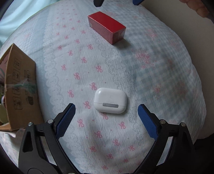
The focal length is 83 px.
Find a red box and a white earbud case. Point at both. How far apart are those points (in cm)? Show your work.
Red box: pixel (107, 27), depth ≈ 14.8 cm
White earbud case: pixel (110, 100), depth ≈ 13.4 cm
Offset across the image ≈ 14.7 cm
Depth offset = 14.8 − 13.4 = 1.4 cm
Total distance = √(offset across the image² + depth offset²) = √(14.7² + 1.4²) = 14.8 cm
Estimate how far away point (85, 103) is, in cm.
14.5
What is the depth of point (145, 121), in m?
0.085
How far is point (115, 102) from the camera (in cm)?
13.4
